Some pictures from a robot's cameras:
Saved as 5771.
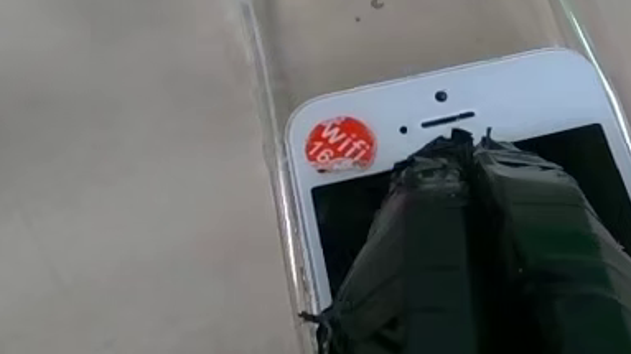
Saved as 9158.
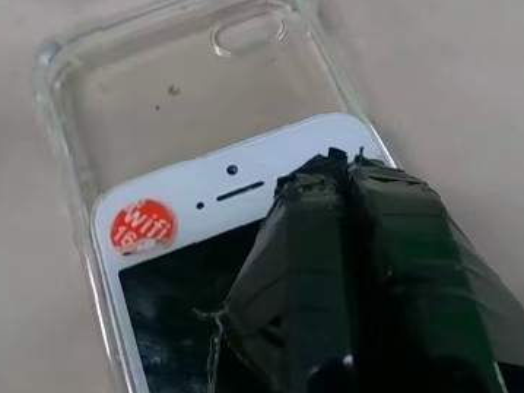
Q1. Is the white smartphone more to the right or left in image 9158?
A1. left

